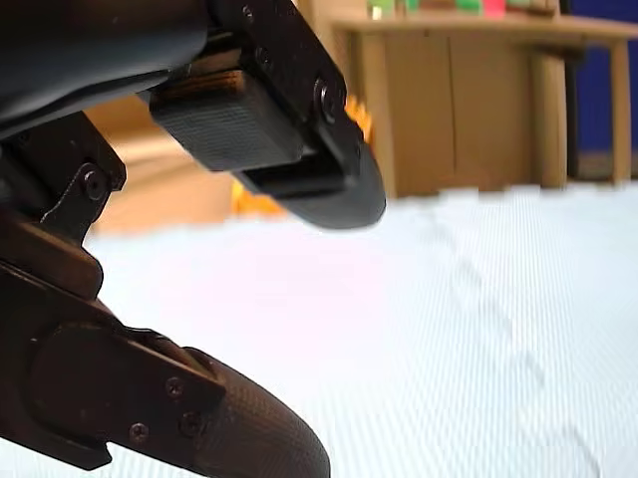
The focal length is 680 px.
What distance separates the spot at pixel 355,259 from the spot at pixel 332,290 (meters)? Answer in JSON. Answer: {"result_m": 0.055}
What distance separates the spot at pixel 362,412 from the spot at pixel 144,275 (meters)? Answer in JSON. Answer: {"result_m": 0.247}
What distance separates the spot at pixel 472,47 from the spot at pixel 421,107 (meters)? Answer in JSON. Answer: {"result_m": 0.292}
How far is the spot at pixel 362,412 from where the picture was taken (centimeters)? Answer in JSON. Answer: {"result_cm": 28.0}
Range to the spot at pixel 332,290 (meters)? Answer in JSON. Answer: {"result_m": 0.411}
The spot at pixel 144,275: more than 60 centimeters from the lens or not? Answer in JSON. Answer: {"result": false}
